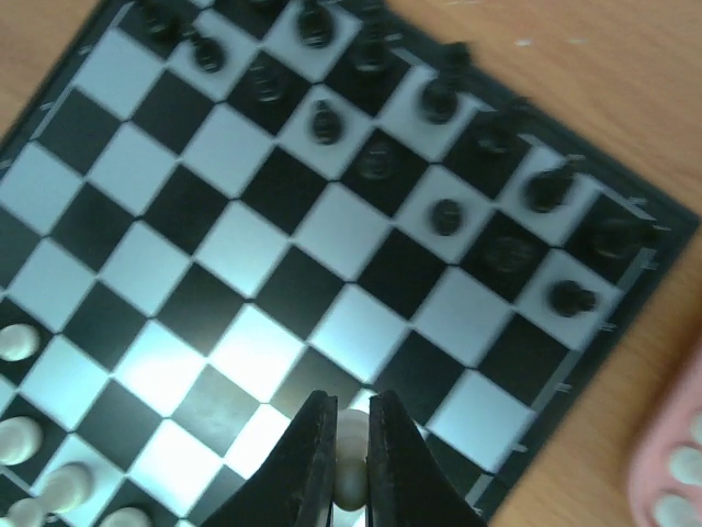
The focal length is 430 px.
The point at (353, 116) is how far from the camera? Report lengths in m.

Maybe 0.188 m.

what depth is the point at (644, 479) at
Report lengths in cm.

Around 19.0 cm.

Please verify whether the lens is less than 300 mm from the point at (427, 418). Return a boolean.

True

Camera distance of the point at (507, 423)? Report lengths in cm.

Roughly 18.2 cm.

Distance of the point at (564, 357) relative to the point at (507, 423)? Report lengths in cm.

That's roughly 3.7 cm.

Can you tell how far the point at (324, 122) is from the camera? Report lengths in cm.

About 18.2 cm.

